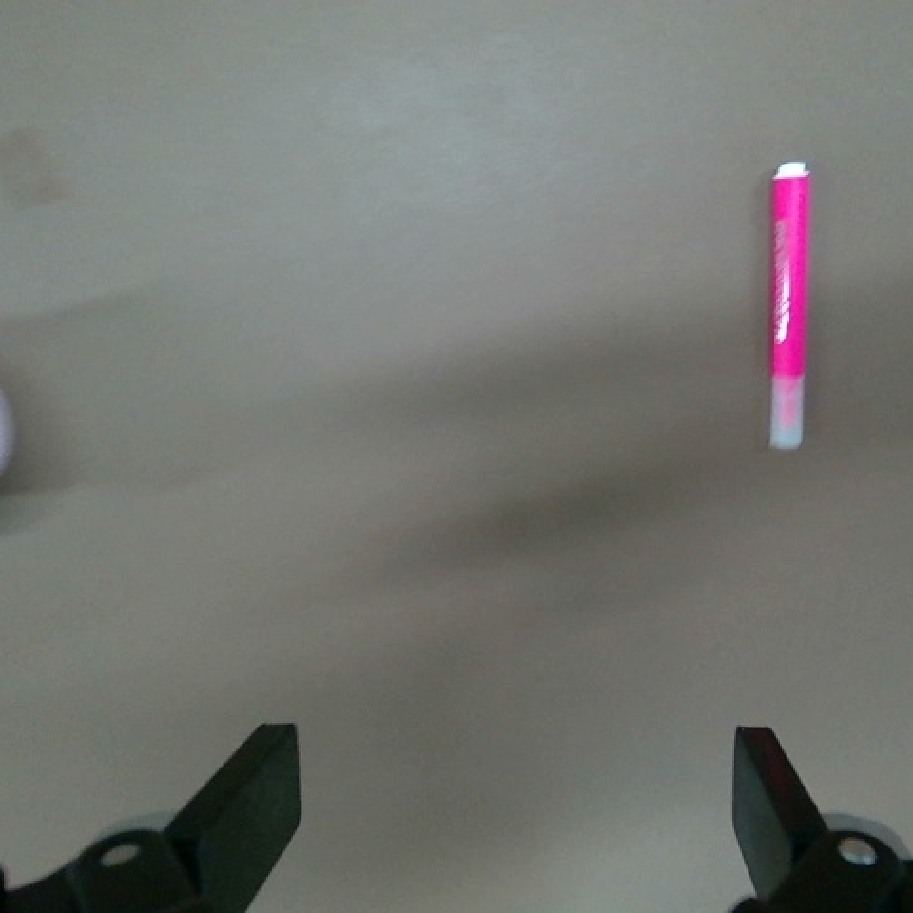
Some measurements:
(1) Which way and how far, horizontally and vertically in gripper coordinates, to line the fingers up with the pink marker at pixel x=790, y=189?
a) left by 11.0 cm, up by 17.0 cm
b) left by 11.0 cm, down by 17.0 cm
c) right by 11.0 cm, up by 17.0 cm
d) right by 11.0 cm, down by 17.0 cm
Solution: c) right by 11.0 cm, up by 17.0 cm
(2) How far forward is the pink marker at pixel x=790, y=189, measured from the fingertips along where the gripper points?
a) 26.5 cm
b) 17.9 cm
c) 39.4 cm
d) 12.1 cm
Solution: b) 17.9 cm
